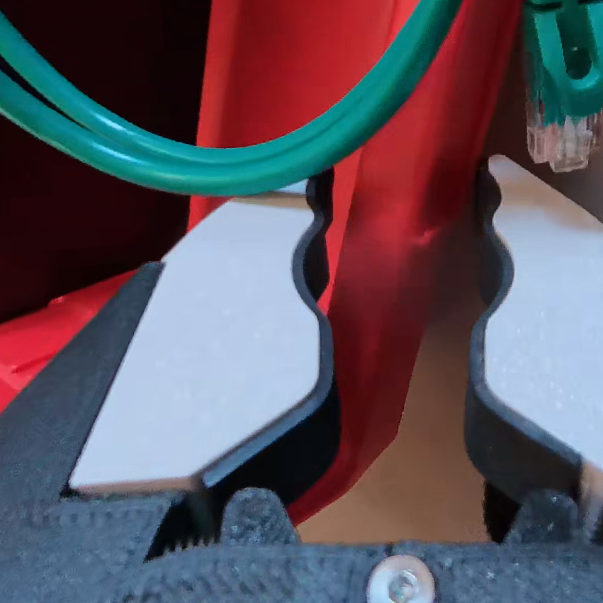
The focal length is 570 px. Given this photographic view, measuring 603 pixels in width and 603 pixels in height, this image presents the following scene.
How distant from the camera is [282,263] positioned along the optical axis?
9.6 cm

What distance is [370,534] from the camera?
212 millimetres

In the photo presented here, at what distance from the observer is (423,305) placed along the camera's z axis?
5.15 inches

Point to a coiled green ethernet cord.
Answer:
(137, 148)

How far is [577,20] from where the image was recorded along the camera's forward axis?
0.075 meters

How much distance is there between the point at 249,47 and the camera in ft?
0.575
